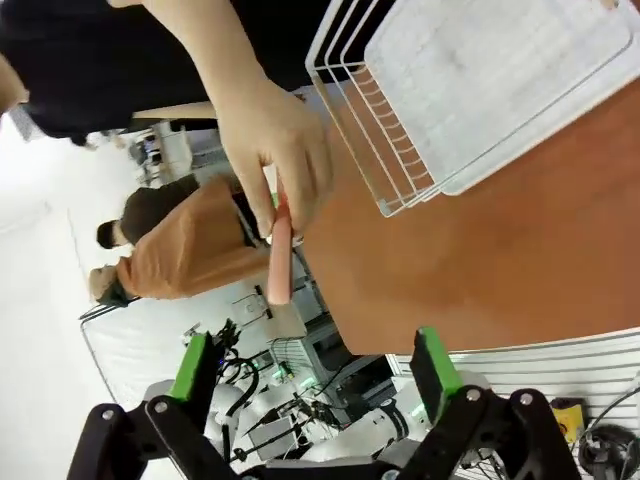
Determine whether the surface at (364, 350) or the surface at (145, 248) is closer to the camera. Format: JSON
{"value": "surface at (364, 350)"}
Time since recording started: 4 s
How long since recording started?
4 seconds
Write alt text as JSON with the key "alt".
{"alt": "A hand holds a pinkish stick-like object in front of a gripper, with a wire rack on a brown surface and people in the background."}
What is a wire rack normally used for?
It is normally used for holding or drying items such as dishes.
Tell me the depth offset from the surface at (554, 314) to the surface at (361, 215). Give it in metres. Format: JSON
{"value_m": 0.405}
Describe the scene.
The view is tilted, with a black gripper with green-lined fingers at the bottom and a person in black holding a pinkish, stick-like object. A white wire rack holding a pale flat board sits on a brown surface. Behind are other people, white walls and what looks like robotic equipment with cables.
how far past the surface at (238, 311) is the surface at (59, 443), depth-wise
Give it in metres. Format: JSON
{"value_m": 0.542}
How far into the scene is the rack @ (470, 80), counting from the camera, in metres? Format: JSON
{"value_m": 0.460}
